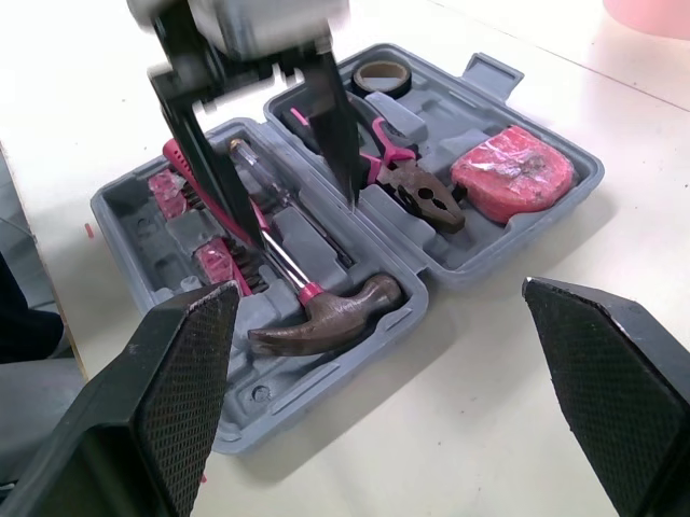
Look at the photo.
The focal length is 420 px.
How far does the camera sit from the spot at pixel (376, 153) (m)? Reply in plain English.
The spot at pixel (376, 153) is at a depth of 0.270 m.
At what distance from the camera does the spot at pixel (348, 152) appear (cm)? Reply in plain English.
From the lens, the spot at pixel (348, 152) is about 20.4 cm away.
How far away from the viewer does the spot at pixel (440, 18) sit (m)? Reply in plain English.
The spot at pixel (440, 18) lies at roughly 0.362 m from the camera.
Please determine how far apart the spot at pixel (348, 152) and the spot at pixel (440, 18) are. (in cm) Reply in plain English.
The distance separating the spot at pixel (348, 152) and the spot at pixel (440, 18) is roughly 23.8 cm.
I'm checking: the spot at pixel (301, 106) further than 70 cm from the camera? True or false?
false
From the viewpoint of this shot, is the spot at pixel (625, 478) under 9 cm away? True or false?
true
